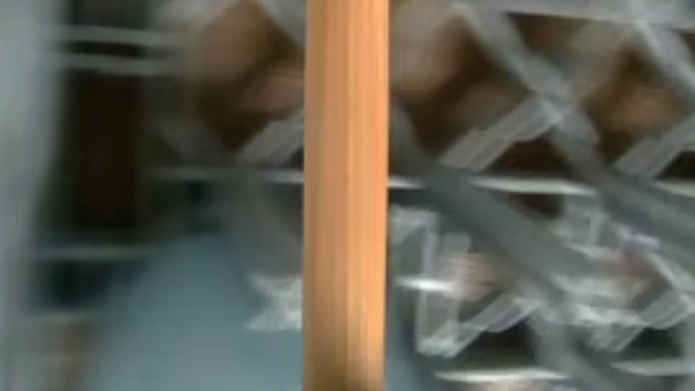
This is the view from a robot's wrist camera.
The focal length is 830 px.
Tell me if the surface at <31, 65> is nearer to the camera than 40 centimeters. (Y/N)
Y
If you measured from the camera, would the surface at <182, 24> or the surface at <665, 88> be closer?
The surface at <182, 24> is nearer.
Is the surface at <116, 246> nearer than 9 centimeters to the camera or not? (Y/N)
N
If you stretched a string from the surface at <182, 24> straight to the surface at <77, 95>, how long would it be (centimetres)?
I'd say 3.1 centimeters.
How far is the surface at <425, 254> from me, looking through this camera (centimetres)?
It's about 23.0 centimeters away.
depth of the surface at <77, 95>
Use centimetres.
20.0 centimeters.
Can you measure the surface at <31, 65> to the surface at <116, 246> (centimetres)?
I'd say 5.0 centimeters.
